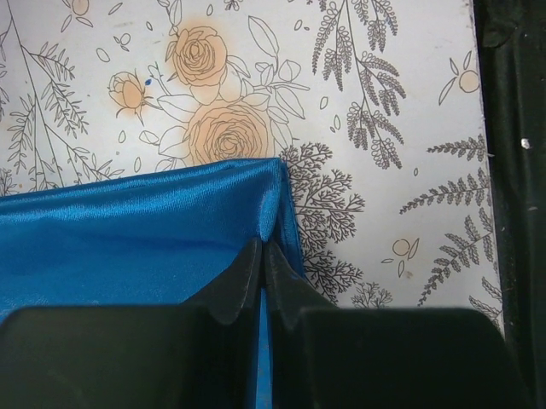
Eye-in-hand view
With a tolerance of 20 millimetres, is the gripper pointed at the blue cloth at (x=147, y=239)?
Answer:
no
